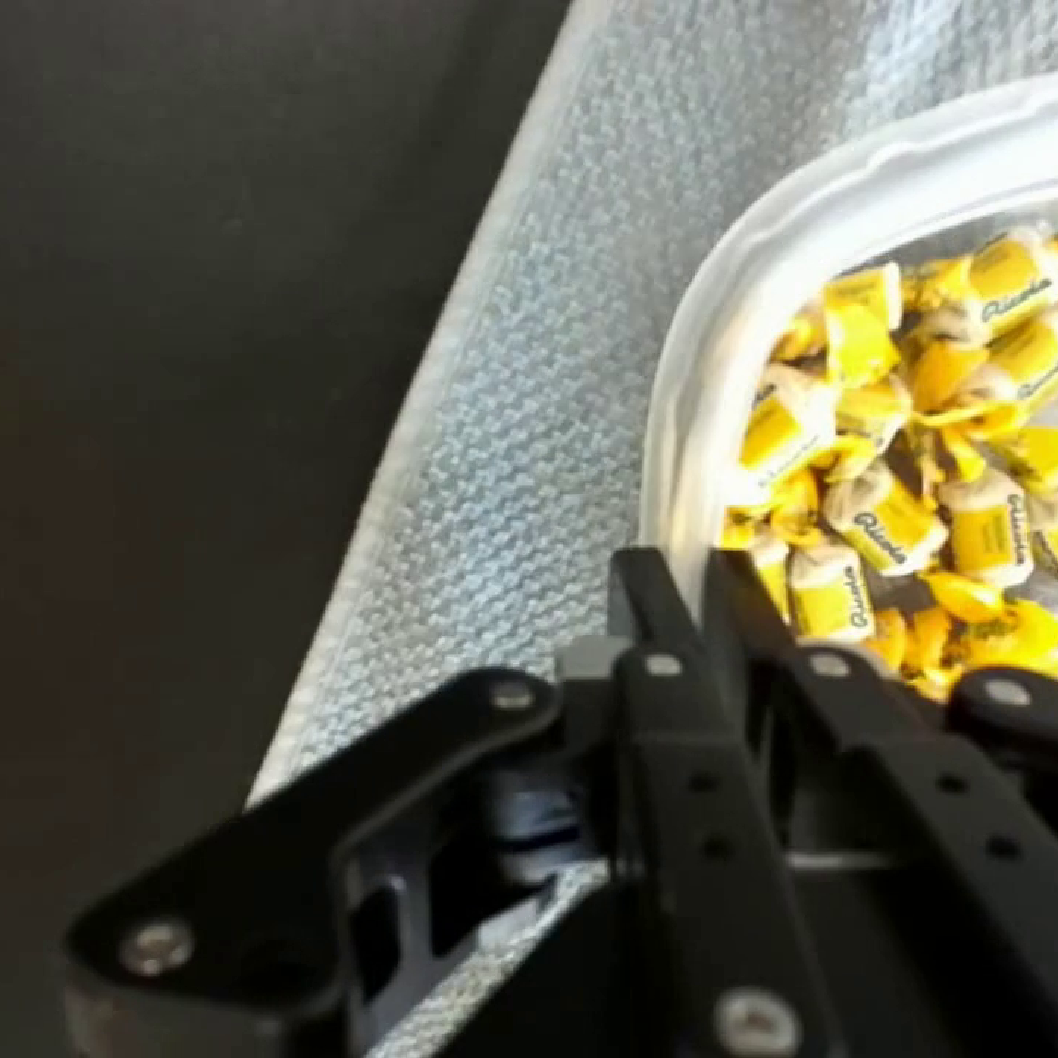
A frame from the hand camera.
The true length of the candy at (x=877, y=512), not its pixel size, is 2.3cm.
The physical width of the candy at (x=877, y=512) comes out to 1.6cm.
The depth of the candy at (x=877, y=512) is 20.4cm.
